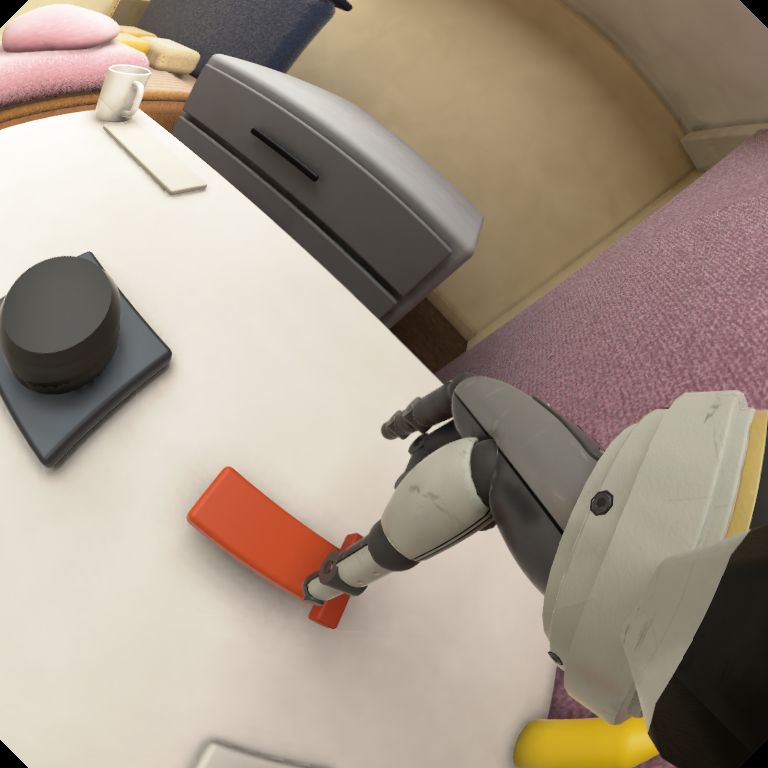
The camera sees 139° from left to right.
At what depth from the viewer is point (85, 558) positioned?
3.79 inches

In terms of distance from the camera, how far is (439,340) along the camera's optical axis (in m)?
2.30

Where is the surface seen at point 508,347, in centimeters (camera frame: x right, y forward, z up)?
(50.9, 121.7, 14.9)

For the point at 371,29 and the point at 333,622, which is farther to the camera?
the point at 371,29

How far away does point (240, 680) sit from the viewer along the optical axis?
0.11 m

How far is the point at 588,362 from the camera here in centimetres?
73.6

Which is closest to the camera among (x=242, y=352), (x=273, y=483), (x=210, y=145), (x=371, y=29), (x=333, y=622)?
(x=333, y=622)

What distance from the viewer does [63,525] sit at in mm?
95

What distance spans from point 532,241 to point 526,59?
1.47 meters

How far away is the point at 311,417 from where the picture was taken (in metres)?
0.26

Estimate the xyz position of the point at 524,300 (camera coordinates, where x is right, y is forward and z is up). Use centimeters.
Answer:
(112.1, 228.8, 66.6)

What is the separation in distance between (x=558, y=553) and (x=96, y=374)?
0.742 feet

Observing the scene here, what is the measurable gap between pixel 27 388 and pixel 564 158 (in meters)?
2.65

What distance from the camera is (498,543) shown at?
1.079 ft

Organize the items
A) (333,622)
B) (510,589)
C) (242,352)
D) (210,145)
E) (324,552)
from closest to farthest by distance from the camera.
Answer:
(333,622)
(324,552)
(242,352)
(510,589)
(210,145)

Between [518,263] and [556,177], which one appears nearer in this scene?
[556,177]

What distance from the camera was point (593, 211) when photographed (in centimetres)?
171.7

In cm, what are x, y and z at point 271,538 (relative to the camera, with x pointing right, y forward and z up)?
(-6.1, 15.0, -8.4)

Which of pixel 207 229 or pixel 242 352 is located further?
pixel 207 229

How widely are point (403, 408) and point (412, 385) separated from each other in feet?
0.14

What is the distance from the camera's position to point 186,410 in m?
0.18

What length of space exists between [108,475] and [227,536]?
8.5 centimetres

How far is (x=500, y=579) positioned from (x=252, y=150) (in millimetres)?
1046
